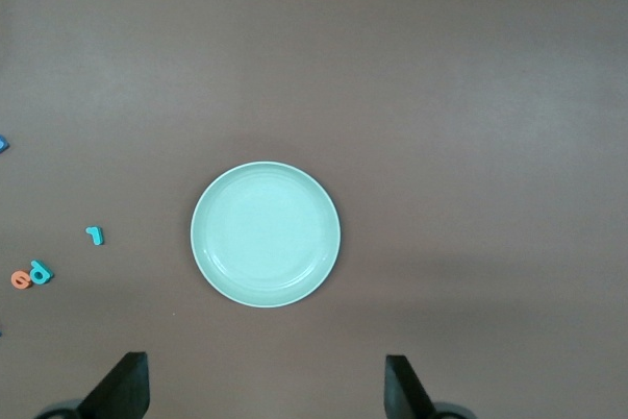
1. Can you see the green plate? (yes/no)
yes
